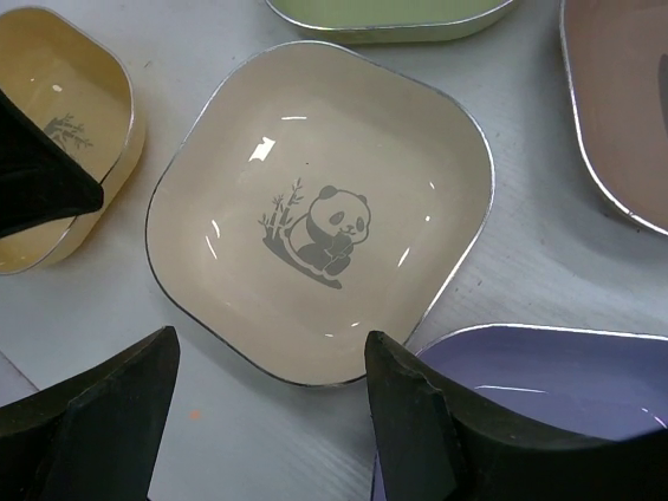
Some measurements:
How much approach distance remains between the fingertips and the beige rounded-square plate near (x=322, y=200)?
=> 10.8cm.
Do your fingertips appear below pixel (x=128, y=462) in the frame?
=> Nope.
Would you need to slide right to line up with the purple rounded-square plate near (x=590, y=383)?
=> Yep.
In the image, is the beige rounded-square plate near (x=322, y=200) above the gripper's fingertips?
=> Yep.
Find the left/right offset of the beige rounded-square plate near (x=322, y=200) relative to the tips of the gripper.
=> Right 2.2cm.
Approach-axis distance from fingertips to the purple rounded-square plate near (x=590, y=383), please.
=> 1.1cm.
